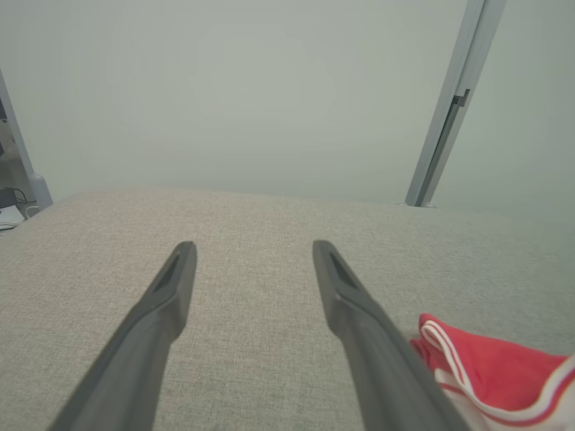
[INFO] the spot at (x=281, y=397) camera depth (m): 0.171
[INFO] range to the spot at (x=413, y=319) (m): 0.230
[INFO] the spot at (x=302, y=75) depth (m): 0.617
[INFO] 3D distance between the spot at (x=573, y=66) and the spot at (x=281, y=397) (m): 0.840
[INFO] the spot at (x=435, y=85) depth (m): 0.630
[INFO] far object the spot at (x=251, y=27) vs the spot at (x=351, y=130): spot at (x=351, y=130)
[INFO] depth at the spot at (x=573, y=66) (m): 0.614
